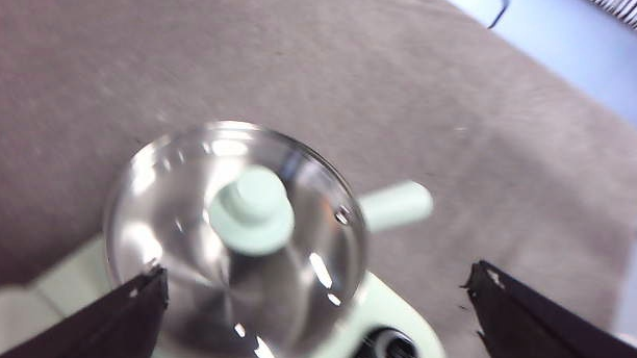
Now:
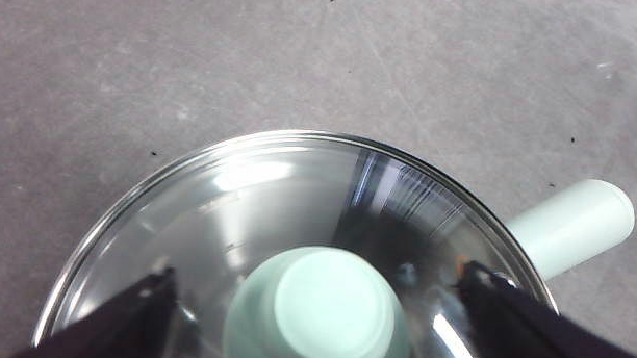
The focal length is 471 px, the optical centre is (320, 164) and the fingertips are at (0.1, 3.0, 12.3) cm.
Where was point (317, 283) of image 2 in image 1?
[256, 180]
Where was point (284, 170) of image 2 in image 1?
[242, 149]
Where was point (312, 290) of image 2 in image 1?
[253, 182]
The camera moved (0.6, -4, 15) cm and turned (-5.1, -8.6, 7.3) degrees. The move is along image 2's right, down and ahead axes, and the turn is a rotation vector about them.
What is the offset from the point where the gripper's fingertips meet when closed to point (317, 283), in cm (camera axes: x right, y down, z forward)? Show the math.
Match in image 1: (256, 180)
Lens distortion: small
Corrected for the turn = (256, 180) rotated by (5.1, 8.6, -7.3) degrees = (327, 142)
Disparity in y = 142 - 283 = -141 px
Pixels from centre = 142 - 164 = -22 px
Depth = (focal length · move down - pixels from centre · move ahead) / disparity = (471 · (-4) - (-22) · 15) / (-141) = (-1884 - (-330)) / (-141) = -1554 / (-141) = 11.0 cm
Right of the camera = (x - centre x) · depth / focal length = (317 - 320) · 11.0 / 471 = -0.1 cm
Down from the camera = (y - centre y) · depth / focal length = (283 - 164) · 11.0 / 471 = 2.8 cm
Offset = (right, down, depth) - fingertips = (-0.1, 2.8, 11.0) - (0.1, 3.0, 12.3) = (-0.2, -0.2, -1.3) cm
Between the fingers? yes
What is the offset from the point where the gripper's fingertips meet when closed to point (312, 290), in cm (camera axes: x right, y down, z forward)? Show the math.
Match in image 1: (253, 182)
Lens distortion: small
Corrected for the turn = (253, 182) rotated by (5.1, 8.6, -7.3) degrees = (324, 144)
Disparity in y = 144 - 290 = -146 px
Pixels from centre = 144 - 164 = -20 px
Depth = (focal length · move down - pixels from centre · move ahead) / disparity = (471 · (-4) - (-20) · 15) / (-146) = (-1884 - (-300)) / (-146) = -1584 / (-146) = 10.8 cm
Right of the camera = (x - centre x) · depth / focal length = (312 - 320) · 10.8 / 471 = -0.2 cm
Down from the camera = (y - centre y) · depth / focal length = (290 - 164) · 10.8 / 471 = 2.9 cm
Offset = (right, down, depth) - fingertips = (-0.2, 2.9, 10.8) - (0.1, 3.0, 12.3) = (-0.3, -0.1, -1.5) cm
Between the fingers? yes
